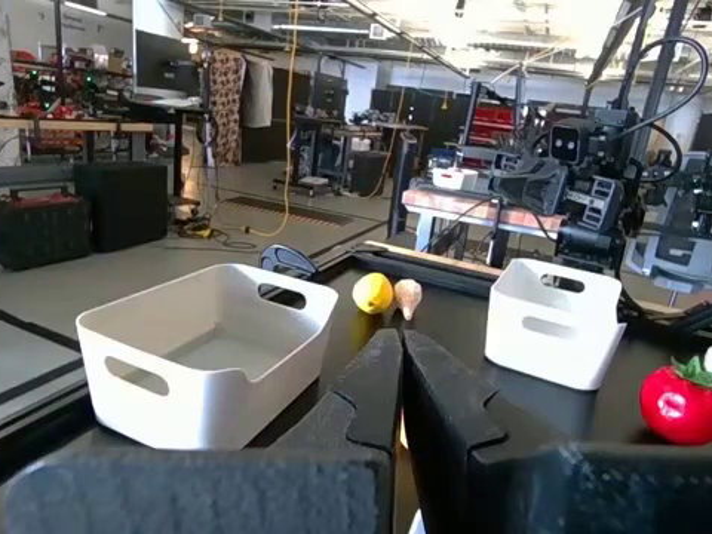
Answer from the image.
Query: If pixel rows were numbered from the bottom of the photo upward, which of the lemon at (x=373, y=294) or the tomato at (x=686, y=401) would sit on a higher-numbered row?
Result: the lemon
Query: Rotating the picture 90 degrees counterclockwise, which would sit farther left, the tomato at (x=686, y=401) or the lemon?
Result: the lemon
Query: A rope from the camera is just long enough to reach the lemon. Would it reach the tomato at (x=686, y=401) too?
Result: yes
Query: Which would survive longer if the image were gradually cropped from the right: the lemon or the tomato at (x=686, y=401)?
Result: the lemon
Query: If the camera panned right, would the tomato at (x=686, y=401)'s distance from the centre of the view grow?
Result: no
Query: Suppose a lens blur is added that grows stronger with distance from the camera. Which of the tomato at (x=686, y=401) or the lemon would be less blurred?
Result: the tomato
